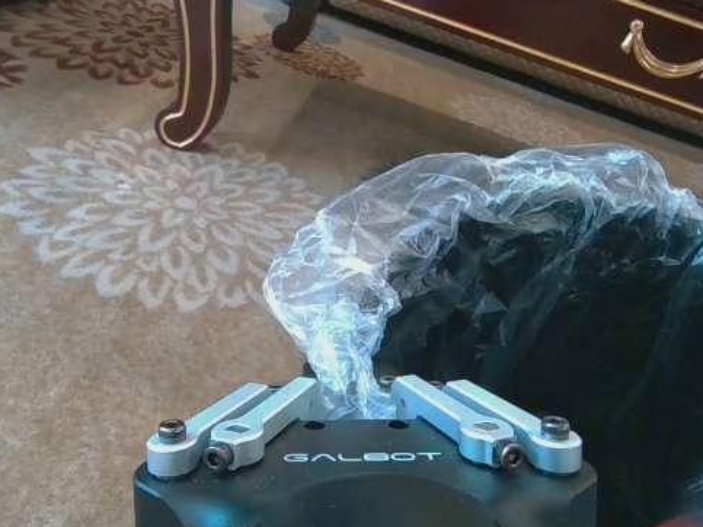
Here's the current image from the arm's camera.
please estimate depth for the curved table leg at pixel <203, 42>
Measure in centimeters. 80.6 cm
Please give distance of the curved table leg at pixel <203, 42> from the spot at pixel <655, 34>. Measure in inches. 23.7 in
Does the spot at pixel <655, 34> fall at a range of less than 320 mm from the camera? Nope
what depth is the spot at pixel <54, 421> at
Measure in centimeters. 47.5 cm
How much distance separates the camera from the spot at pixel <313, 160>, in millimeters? 1021 mm
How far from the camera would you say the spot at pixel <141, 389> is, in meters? 0.529 m
